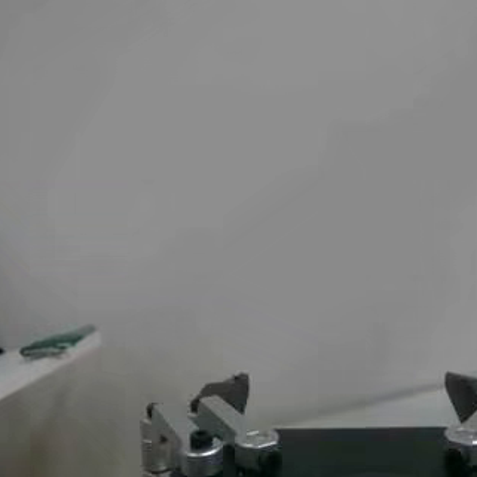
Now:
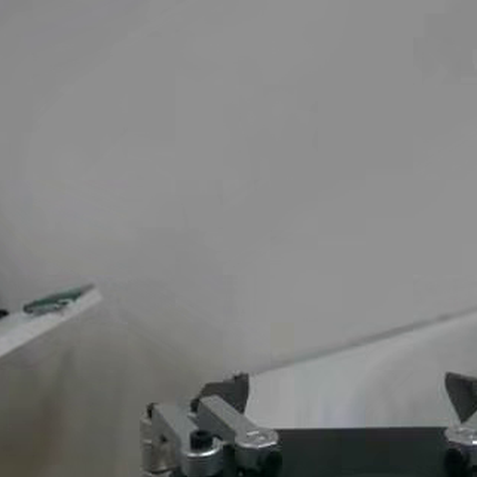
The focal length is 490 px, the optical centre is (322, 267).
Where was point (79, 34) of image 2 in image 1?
[104, 75]
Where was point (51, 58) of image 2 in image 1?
[74, 96]
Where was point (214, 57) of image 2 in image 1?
[237, 104]
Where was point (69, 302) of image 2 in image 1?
[67, 346]
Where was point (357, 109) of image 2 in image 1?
[377, 163]
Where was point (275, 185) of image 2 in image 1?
[290, 234]
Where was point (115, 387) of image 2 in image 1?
[107, 433]
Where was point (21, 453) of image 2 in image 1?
out of view
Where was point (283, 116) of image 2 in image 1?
[302, 166]
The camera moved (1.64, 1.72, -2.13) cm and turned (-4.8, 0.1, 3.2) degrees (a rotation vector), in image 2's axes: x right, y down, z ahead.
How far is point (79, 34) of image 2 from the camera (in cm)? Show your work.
Same point in image 1: (104, 75)
Lens distortion: small
Without the rotation = (104, 75) rotated by (4.8, -0.1, -3.2) degrees = (83, 39)
Disparity in y = 39 − 34 = 5 px, too small to triangulate
Estimated depth ≈ 67.3 cm
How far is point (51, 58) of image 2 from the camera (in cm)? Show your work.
Same point in image 1: (74, 96)
Lens distortion: small
Without the rotation = (74, 96) rotated by (4.8, -0.1, -3.2) degrees = (54, 63)
Disparity in y = 63 − 58 = 5 px, too small to triangulate
Estimated depth ≈ 68.3 cm
